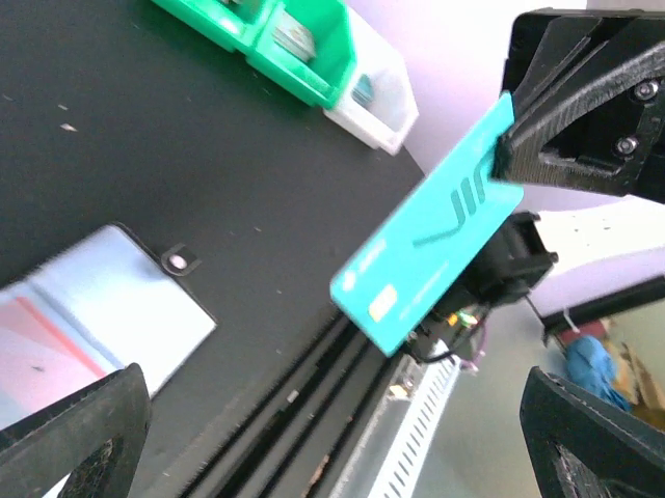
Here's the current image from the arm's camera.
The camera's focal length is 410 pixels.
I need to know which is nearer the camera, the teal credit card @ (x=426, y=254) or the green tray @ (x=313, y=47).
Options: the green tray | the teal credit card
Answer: the teal credit card
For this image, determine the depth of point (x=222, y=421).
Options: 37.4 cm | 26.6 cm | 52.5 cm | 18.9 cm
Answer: 26.6 cm
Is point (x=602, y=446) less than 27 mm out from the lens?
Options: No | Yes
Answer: No
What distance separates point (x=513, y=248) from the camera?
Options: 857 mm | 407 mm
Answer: 407 mm
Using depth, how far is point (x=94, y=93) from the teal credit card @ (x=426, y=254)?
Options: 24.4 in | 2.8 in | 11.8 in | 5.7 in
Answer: 11.8 in
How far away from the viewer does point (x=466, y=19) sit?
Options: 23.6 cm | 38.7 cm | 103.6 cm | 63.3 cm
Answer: 63.3 cm
